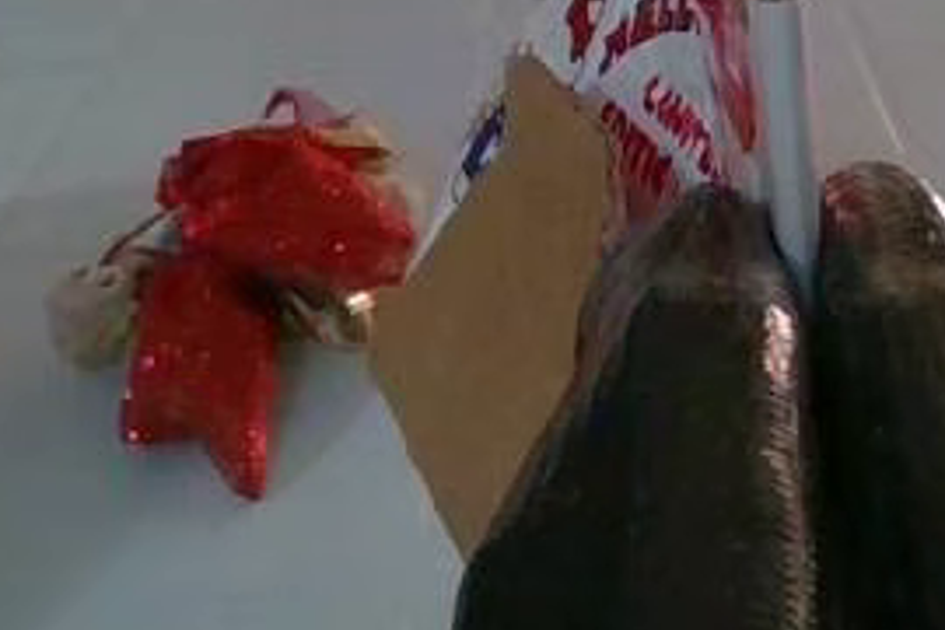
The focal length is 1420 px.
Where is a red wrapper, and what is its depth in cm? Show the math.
Position in the image: (204, 365)
Edges: (129, 362), (278, 383)
Size in pixels = sqrt((278 - 129)^2 + (383 - 362)^2) = 150 px
Actual size ≈ 2.6 cm
Distance = focal length * actual size / size in pixels = 1420 * 2.6 / 150 = 24.6 cm
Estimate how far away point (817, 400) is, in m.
0.077
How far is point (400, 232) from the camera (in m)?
0.280
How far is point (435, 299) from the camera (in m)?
0.162
